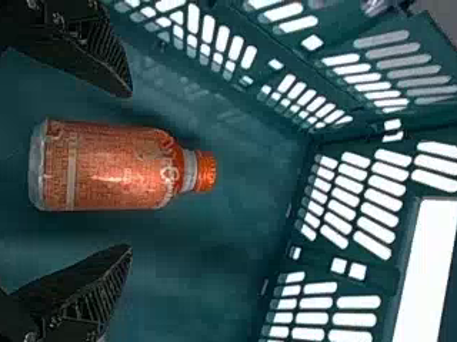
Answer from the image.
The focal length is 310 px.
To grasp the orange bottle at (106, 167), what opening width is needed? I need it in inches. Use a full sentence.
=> The true width of the orange bottle at (106, 167) is 2.4 inches.
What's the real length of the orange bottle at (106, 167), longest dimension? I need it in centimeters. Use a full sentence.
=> The longest visible dimension of the orange bottle at (106, 167) is 12.9 centimeters.
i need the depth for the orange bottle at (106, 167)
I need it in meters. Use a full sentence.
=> Looking through the camera, the orange bottle at (106, 167) is about 0.210 meters away.
